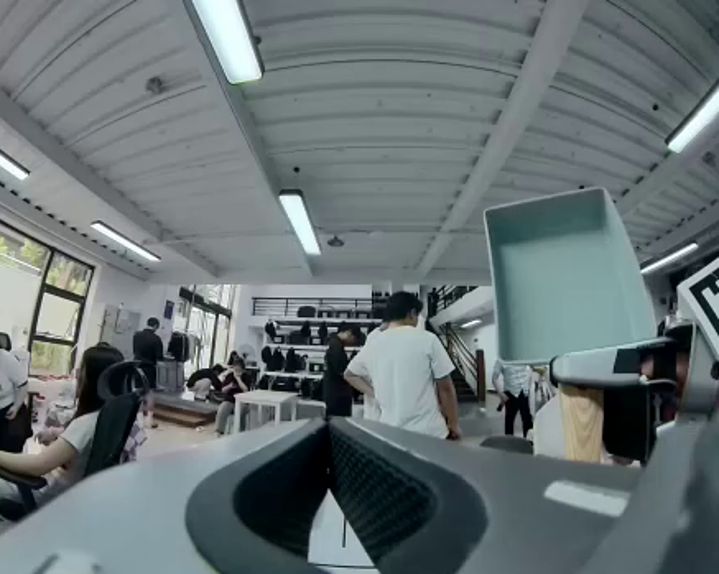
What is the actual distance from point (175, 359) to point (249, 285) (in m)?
2.52

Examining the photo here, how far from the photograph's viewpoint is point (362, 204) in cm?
276.4

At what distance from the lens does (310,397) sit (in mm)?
3452

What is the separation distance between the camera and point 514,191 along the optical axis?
252.5cm

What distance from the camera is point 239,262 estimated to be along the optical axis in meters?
4.15

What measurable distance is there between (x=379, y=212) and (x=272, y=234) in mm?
1388

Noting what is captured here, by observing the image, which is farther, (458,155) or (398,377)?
(458,155)

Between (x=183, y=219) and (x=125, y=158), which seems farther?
(x=183, y=219)

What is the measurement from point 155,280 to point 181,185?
298.5 cm

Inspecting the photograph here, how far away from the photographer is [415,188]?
8.244 ft

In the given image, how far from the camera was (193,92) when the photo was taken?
4.124ft

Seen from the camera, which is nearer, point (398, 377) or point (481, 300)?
point (398, 377)

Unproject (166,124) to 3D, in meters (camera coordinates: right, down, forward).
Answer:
(-1.482, -1.333, 1.433)

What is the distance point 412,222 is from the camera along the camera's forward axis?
10.366 feet

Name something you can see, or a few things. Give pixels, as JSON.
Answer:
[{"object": "pan", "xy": [565, 277]}]

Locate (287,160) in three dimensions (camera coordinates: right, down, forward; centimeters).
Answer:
(-62.3, -114.0, 202.6)

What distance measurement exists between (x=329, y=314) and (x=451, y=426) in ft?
9.48

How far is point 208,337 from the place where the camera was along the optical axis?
4432mm
